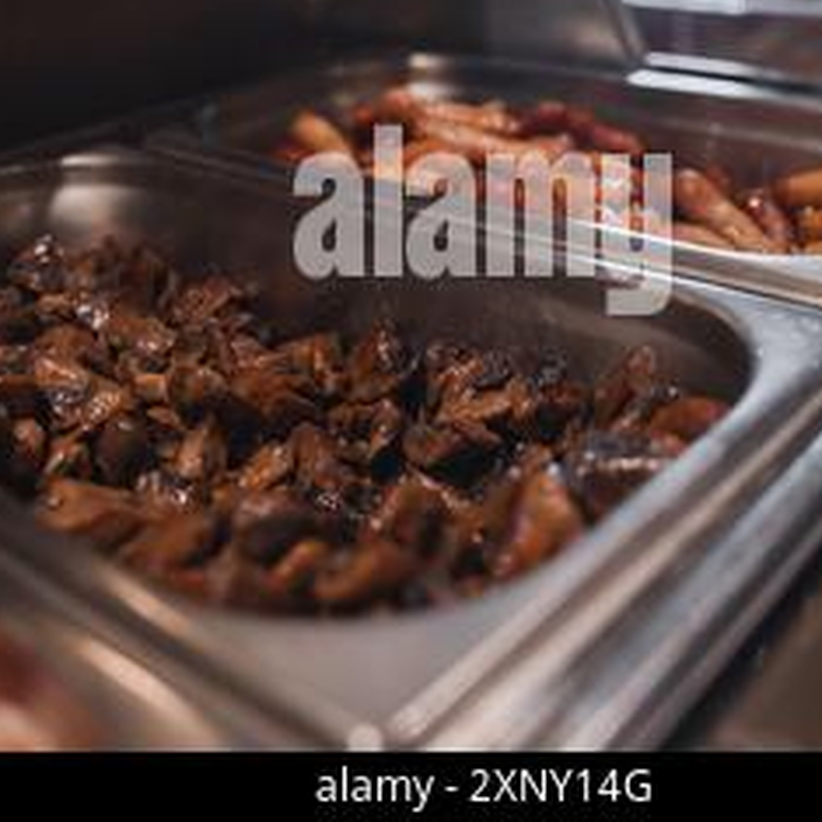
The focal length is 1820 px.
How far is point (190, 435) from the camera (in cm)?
50.0
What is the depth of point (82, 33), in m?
0.648
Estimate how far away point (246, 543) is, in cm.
43.0
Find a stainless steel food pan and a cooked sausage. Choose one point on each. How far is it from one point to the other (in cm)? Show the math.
Stainless steel food pan: at (732, 141), depth: about 66.6 cm
Cooked sausage: at (484, 141), depth: about 65.1 cm
Offset across the image: about 9.1 cm
Depth offset = 66.6 - 65.1 = 1.5 cm
Distance = sqrt(offset across the image^2 + depth offset^2) = sqrt(9.1^2 + 1.5^2) = 9.2 cm
